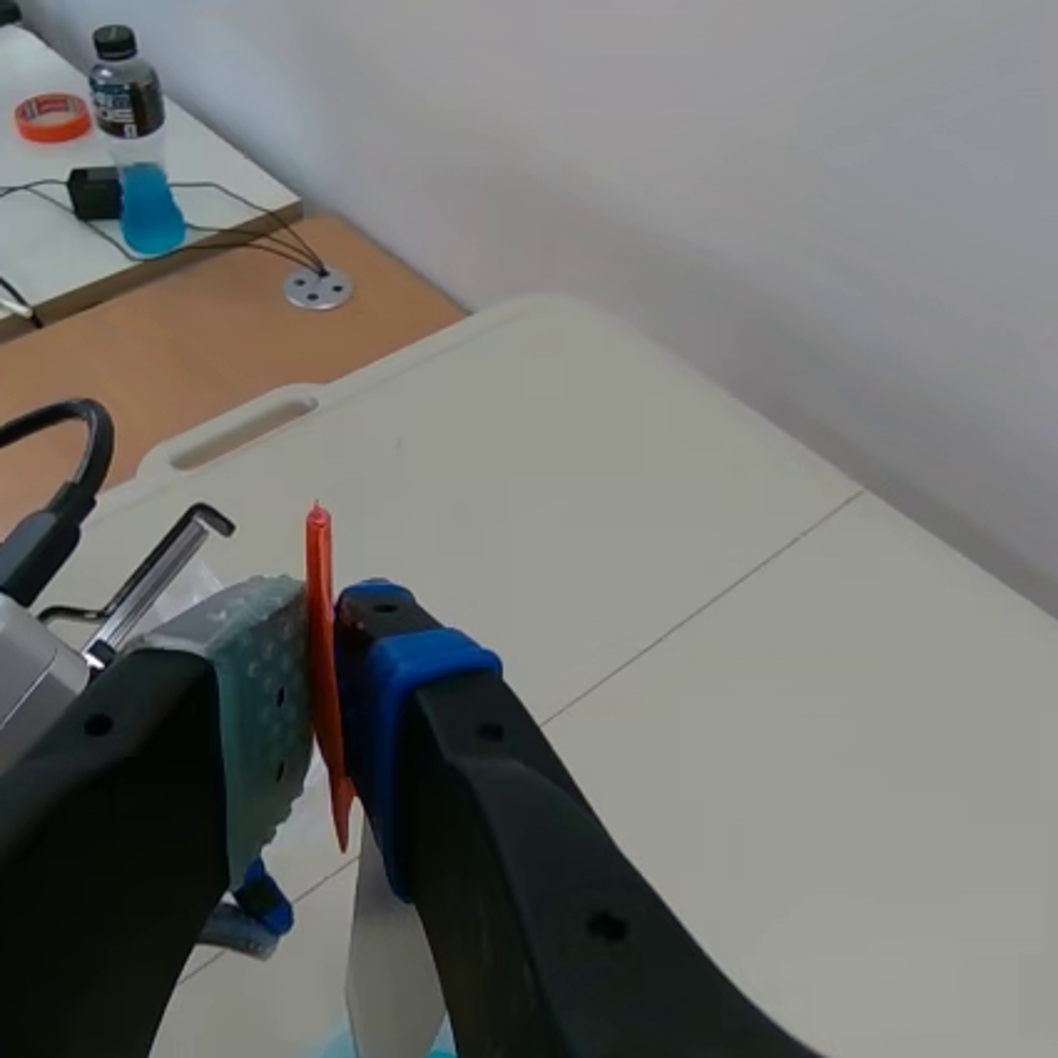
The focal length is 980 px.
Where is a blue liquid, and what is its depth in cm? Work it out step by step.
Position in the image: (150, 217)
Edge pixels: (153, 165), (153, 255)
Size in the image = 255 − 165 = 90 px
Physical size ≈ 9.4 cm
Depth = focal length × physical size / size in the image = 980 × 9.4 / 90 = 102.4 cm
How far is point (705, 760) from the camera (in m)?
0.477
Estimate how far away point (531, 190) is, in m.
0.880
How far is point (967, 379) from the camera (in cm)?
64.3
